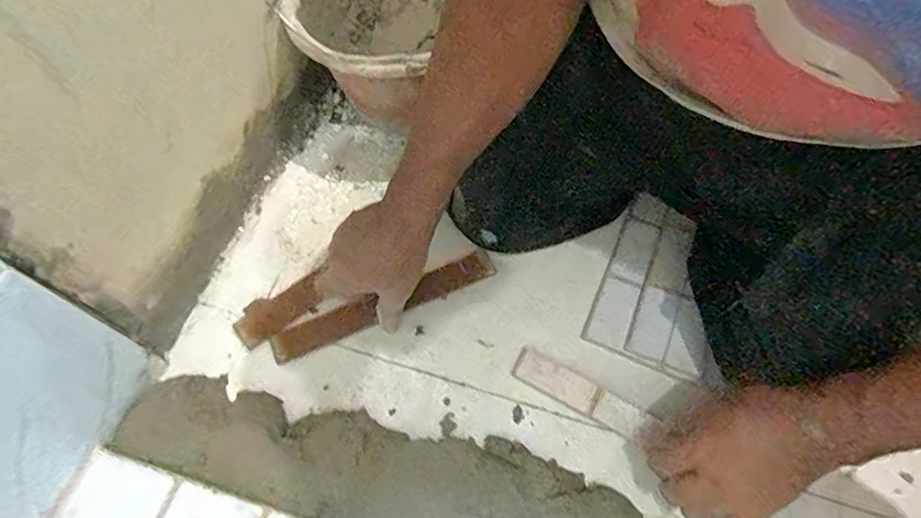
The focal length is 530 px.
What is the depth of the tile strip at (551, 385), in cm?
54.3
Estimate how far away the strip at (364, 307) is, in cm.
57.5
